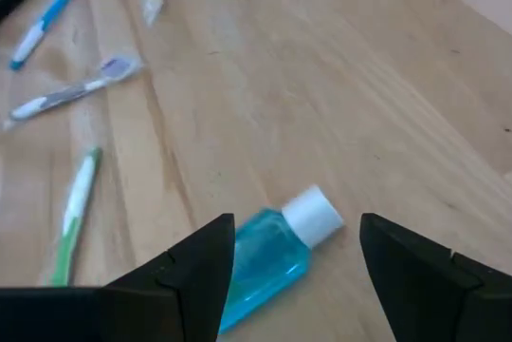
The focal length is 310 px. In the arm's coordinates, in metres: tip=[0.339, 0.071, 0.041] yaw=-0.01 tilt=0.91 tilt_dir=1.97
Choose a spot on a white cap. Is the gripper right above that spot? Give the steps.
White cap: pixel (314, 218)
Where the gripper would land: (333, 248)
Error right in the image ~ -0.004 m
Error up in the image ~ 0.011 m
Image right, in the arm's axes = (cos(yaw), sin(yaw)) = (cos(-0.01), sin(-0.01)) = (1.000, -0.010)
Image up, in the arm's axes = (-sin(yaw), cos(yaw)) = (0.010, 1.000)
Move = error right * image right + error up * image up = -0.004 * (1.000, -0.010) + 0.011 * (0.010, 1.000) = (-0.004, 0.011) m
Target = tip + move = (0.339, 0.071) + (-0.004, 0.011) = (0.335, 0.082) m
Distance to move = sqrt((-0.004)**2 + 0.011**2) = 0.012 m
Lined up (within 0.02 m)? 0.012 < 0.02, so yes
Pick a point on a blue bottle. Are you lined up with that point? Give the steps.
Blue bottle: pixel (278, 237)
Where the gripper would land: (333, 248)
Error right in the image ~ -0.021 m
Error up in the image ~ 0.005 m
Image right, in the arm's axes = (cos(yaw), sin(yaw)) = (cos(-0.01), sin(-0.01)) = (1.000, -0.010)
Image up, in the arm's axes = (-sin(yaw), cos(yaw)) = (0.010, 1.000)
Move = error right * image right + error up * image up = -0.021 * (1.000, -0.010) + 0.005 * (0.010, 1.000) = (-0.021, 0.005) m
Target = tip + move = (0.339, 0.071) + (-0.021, 0.005) = (0.318, 0.076) m
Distance to move = sqrt((-0.021)**2 + 0.005**2) = 0.022 m
Lined up (within 0.02 m)? 0.022 >= 0.02, so no
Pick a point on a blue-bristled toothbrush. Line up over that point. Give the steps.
Blue-bristled toothbrush: pixel (35, 33)
Where the gripper would land: (333, 248)
Error right in the image ~ -0.342 m
Error up in the image ~ 0.292 m
Image right, in the arm's axes = (cos(yaw), sin(yaw)) = (cos(-0.01), sin(-0.01)) = (1.000, -0.010)
Image up, in the arm's axes = (-sin(yaw), cos(yaw)) = (0.010, 1.000)
Move = error right * image right + error up * image up = -0.342 * (1.000, -0.010) + 0.292 * (0.010, 1.000) = (-0.339, 0.295) m
Target = tip + move = (0.339, 0.071) + (-0.339, 0.295) = (0.000, 0.366) m
Distance to move = sqrt((-0.339)**2 + 0.295**2) = 0.449 m
Lined up already (within 0.02 m)? 0.449 >= 0.02, so no
